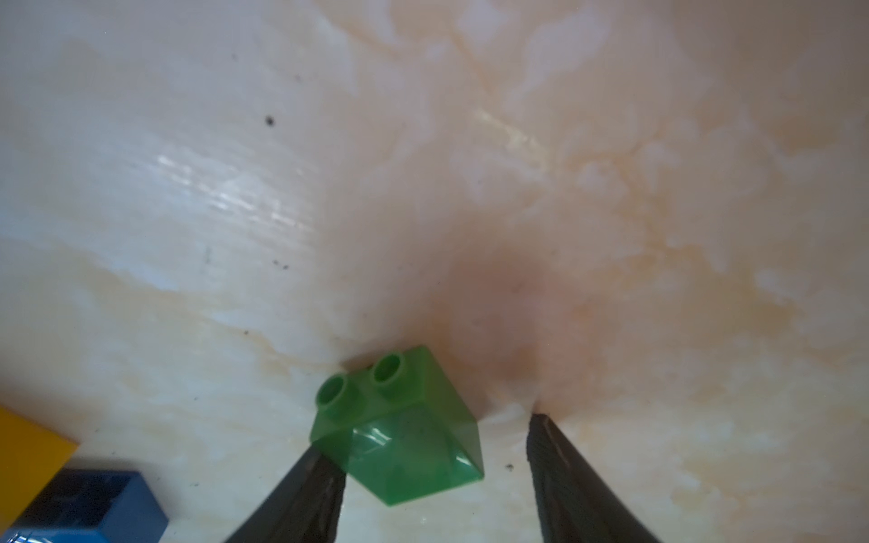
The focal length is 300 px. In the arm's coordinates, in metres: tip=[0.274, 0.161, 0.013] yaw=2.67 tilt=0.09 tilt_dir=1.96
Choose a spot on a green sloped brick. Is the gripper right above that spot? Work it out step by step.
Green sloped brick: pixel (399, 423)
Spot straight below the gripper: (438, 435)
Gap right in the image: about -0.010 m
Gap up in the image: about 0.025 m
Image right, in the arm's axes = (cos(yaw), sin(yaw)) = (cos(2.67), sin(2.67)) = (-0.891, 0.454)
Image up, in the arm's axes = (-sin(yaw), cos(yaw)) = (-0.454, -0.891)
Move = gap right * image right + gap up * image up = -0.010 * (-0.891, 0.454) + 0.025 * (-0.454, -0.891) = (-0.002, -0.027) m
New position = tip + move = (0.274, 0.161) + (-0.002, -0.027) = (0.272, 0.134) m
Length of the move = sqrt((-0.002)^2 + (-0.027)^2) = 0.027 m
Lined up (within 0.02 m)? 0.027 >= 0.02, so no
